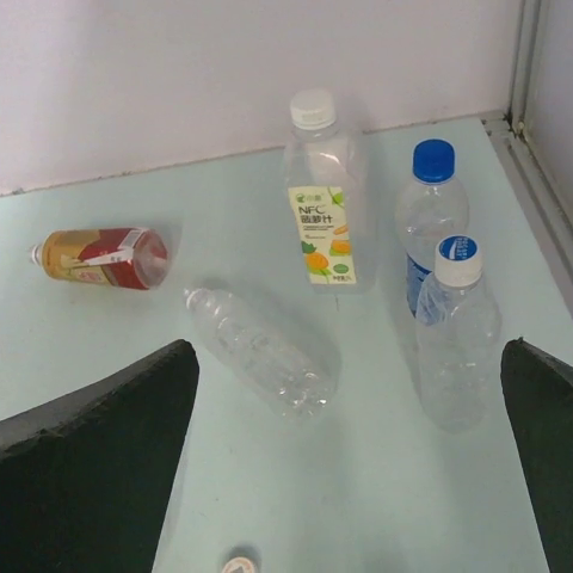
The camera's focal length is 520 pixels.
Input: If you extend the line from the yellow-labelled bottle @ (322, 197) through the blue-labelled bottle @ (430, 215) beyond the blue-labelled bottle @ (430, 215), does it keep heading right or left horizontally?
Output: right
Input: If the blue-labelled bottle @ (430, 215) and the yellow-labelled bottle @ (322, 197) were packed into a tray keeping their left-to-right order from the photo, which end would the yellow-labelled bottle @ (322, 197) go in, left or right?
Output: left
